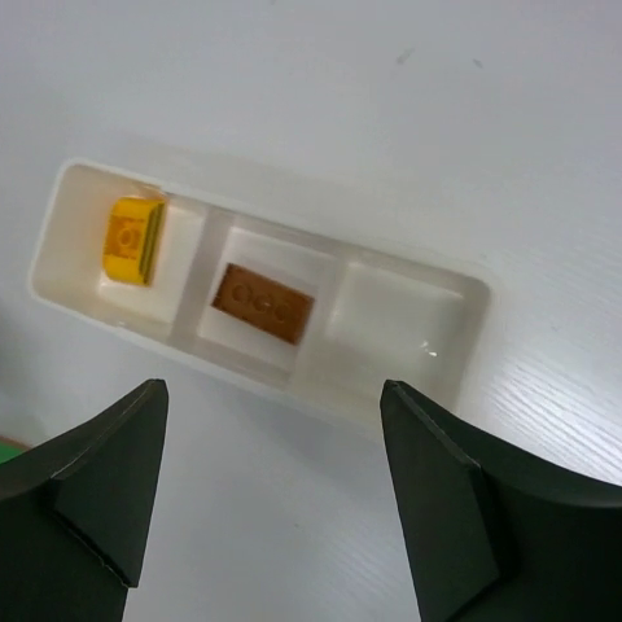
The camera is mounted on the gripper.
1. How far to the side of the end effector does the yellow lego lie?
left by 3.8 in
2. If the end effector travels 3.5 in straight along where it's pointed, does it stop short of the yellow lego? (Y/N)
Y
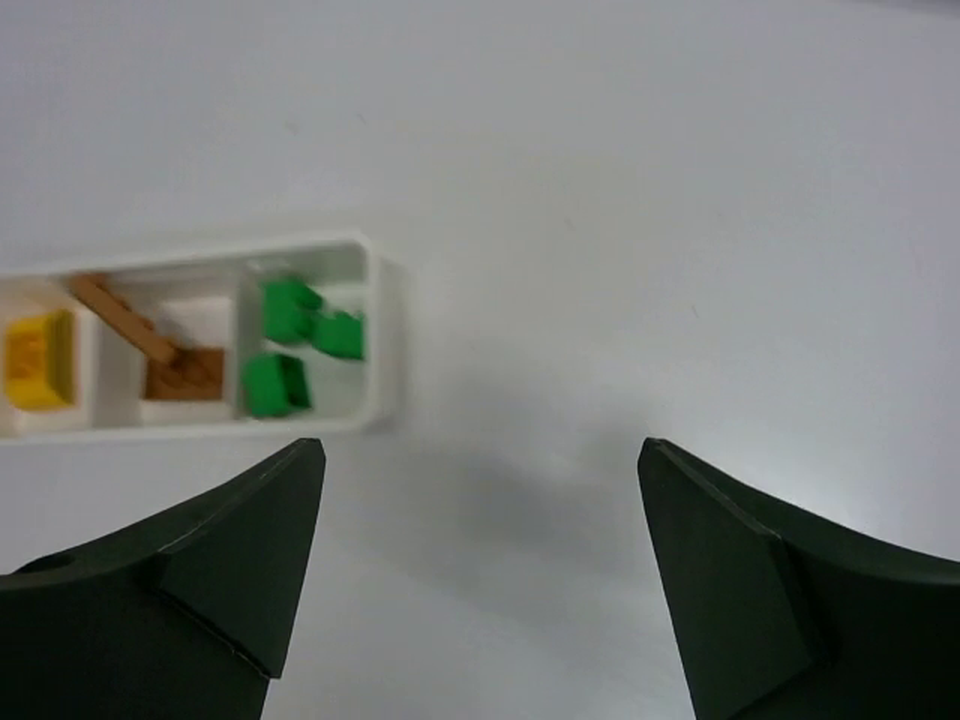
3. How far to the side of the end effector does the yellow brick lie?
left by 10.8 in
4. If the end effector travels 20 in straight along where it's pointed, does it stop short of the white tray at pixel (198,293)? (Y/N)
N
